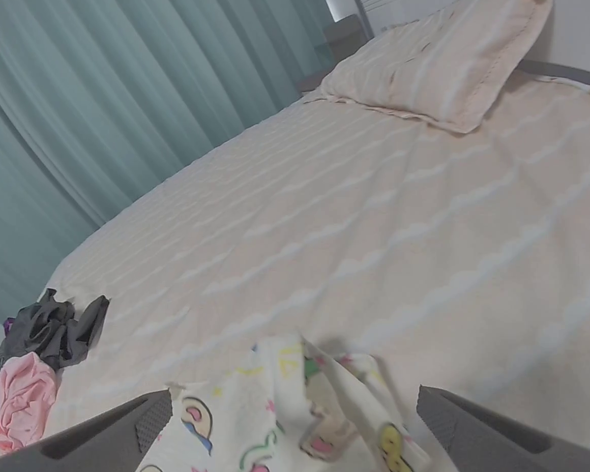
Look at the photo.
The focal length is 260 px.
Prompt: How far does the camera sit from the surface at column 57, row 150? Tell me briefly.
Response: I'd say 111cm.

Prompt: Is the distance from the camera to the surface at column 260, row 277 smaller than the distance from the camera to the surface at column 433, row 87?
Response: Yes

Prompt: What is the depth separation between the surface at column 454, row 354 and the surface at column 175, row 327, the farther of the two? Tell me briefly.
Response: It's 15cm farther away.

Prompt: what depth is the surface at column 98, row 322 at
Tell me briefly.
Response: The surface at column 98, row 322 sits about 41cm away.

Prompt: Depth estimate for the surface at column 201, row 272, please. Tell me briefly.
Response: Roughly 37cm.

